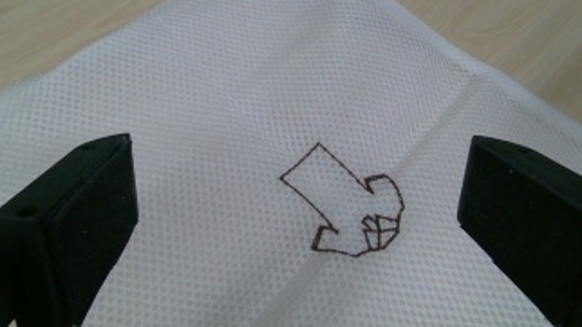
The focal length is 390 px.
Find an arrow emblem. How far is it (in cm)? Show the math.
Location: (346, 203)
Edges: (321, 143), (370, 252)
Span in pixels = √((370 − 321)² + (252 − 143)²) = 120 px
Actual span ≈ 6.8 cm
Distance from the camera = focal length × actual span / span in pixels = 390 × 6.8 / 120 = 22.1 cm
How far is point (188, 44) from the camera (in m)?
0.27
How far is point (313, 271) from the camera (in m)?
0.20
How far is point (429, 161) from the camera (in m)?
0.23
